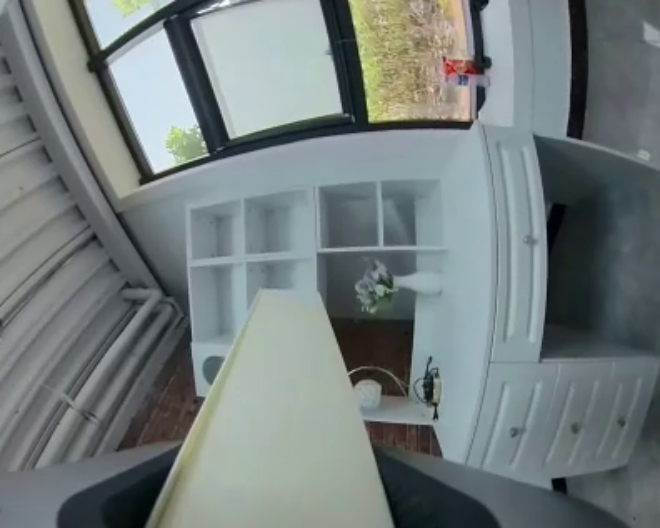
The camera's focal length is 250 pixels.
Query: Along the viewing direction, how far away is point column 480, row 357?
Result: 1.8 ft
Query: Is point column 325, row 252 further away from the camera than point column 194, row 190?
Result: no
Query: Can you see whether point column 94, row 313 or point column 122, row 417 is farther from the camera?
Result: point column 94, row 313
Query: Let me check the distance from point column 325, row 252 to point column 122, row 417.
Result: 5.1 ft
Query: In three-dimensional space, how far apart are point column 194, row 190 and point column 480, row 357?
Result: 4.8 ft
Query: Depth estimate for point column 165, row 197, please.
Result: 4.3 ft
